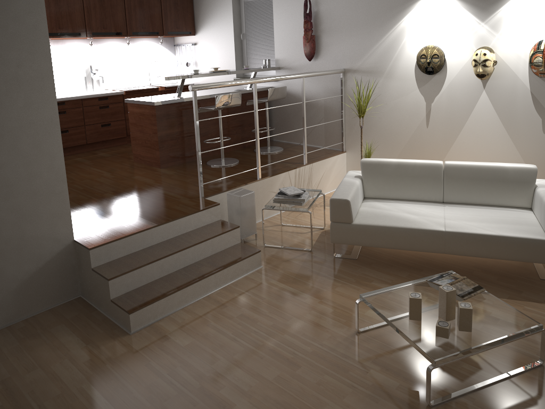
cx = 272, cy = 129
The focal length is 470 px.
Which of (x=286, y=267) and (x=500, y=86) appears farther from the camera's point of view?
(x=500, y=86)

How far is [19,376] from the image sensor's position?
268 cm

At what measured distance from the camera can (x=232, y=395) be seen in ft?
8.10

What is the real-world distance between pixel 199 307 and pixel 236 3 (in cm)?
488

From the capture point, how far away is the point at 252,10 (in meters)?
6.91

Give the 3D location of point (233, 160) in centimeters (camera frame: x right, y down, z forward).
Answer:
(-48, 37, 566)

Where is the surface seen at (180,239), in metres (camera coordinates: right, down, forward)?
(-0.75, 0.89, 3.77)

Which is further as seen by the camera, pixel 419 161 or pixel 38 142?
pixel 419 161

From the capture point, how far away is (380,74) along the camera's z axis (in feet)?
17.8

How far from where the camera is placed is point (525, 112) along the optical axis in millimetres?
4419

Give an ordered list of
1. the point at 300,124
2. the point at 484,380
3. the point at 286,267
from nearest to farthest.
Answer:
the point at 484,380 < the point at 286,267 < the point at 300,124

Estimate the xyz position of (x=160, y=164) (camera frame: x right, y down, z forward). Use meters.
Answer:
(-1.31, 0.40, 5.47)

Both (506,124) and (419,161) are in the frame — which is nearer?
(419,161)

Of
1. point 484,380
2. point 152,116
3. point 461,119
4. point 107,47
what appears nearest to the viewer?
point 484,380

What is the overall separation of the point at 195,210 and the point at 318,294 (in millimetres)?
1260

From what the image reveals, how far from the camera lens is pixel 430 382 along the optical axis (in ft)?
7.55

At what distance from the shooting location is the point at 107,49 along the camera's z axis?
729 centimetres

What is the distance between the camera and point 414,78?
202 inches

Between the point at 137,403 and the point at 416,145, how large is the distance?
152 inches

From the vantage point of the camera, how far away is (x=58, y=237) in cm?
340

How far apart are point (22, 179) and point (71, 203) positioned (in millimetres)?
1220

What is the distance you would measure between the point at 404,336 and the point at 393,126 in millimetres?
3203

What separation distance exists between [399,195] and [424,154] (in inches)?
47.0
